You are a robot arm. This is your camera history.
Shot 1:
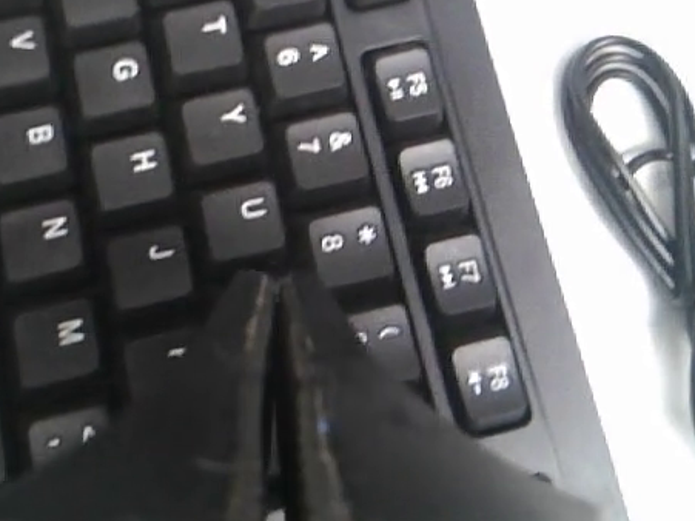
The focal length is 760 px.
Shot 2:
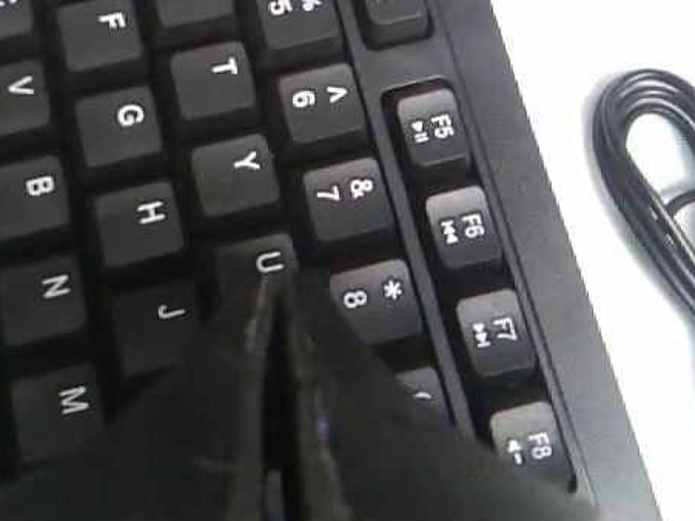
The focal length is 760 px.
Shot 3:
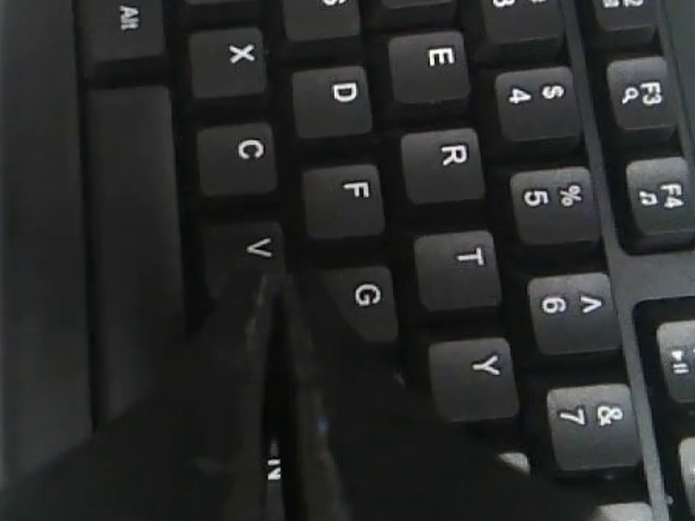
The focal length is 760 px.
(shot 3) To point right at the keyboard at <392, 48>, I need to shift 0.9 inches right and 1.6 inches up.
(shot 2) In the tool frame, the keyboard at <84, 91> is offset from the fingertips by 1.4 inches left, 1.3 inches up and 1.5 inches forward.
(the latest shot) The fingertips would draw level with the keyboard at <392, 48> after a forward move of 1.6 inches.
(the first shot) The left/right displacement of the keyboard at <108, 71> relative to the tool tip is 1.3 inches left.
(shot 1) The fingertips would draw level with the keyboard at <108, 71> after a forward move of 1.8 inches.
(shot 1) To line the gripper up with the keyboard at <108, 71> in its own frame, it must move 1.4 inches up.
